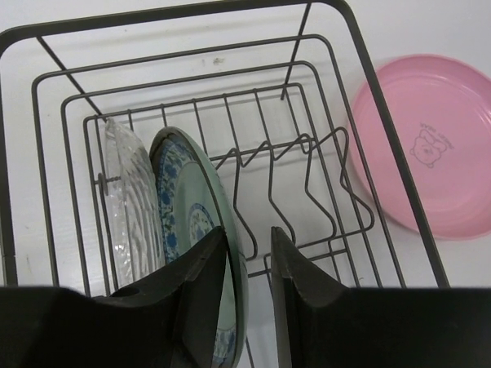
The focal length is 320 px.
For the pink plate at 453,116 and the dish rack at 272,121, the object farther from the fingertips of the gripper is the pink plate.
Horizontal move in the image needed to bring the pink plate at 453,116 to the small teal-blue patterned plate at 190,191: left.
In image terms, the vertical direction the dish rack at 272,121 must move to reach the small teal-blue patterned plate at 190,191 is down.
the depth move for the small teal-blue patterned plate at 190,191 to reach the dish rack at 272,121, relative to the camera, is farther
